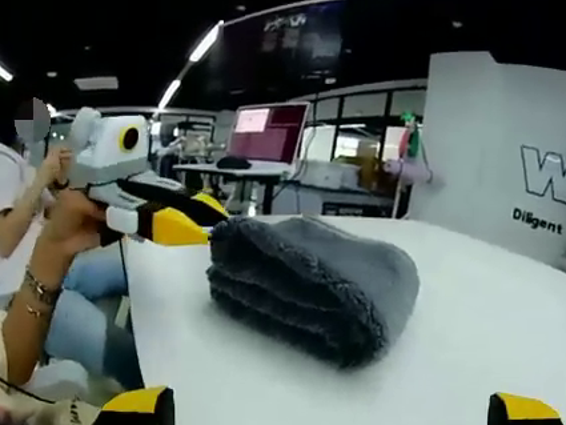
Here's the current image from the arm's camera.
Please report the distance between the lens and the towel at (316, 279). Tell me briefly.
Approximately 18.9 centimeters.

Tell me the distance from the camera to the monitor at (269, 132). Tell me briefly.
Roughly 97.7 centimeters.

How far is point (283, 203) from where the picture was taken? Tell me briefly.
Roughly 269.2 centimeters.

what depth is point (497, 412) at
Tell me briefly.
Its depth is about 6.2 centimeters.

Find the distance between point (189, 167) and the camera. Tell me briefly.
Point (189, 167) sits about 89.0 centimeters away.

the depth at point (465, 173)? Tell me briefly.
234.0 centimeters, roughly.

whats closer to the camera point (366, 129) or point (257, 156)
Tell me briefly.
Point (257, 156), I think.

